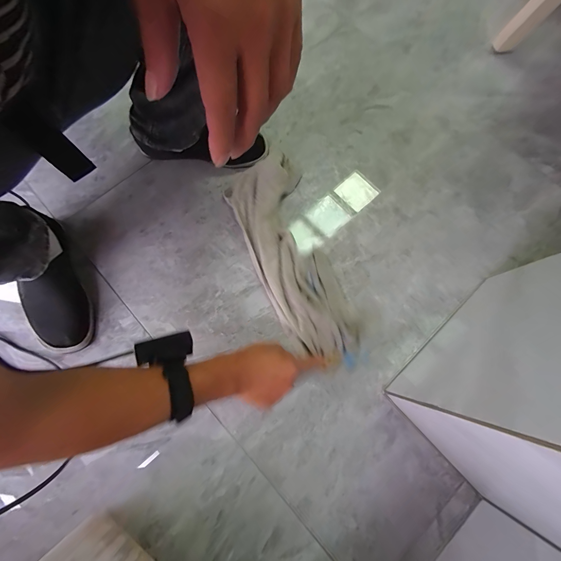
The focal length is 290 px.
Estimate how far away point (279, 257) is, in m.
0.50
